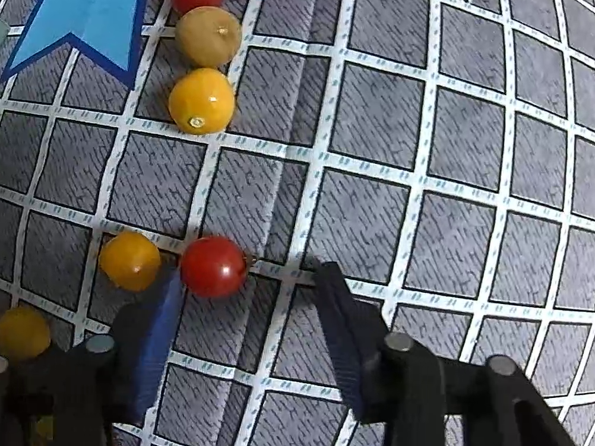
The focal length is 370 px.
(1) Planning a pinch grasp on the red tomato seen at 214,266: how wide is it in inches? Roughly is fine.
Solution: 1 inch
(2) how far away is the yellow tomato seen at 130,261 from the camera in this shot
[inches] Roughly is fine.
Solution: 5 inches
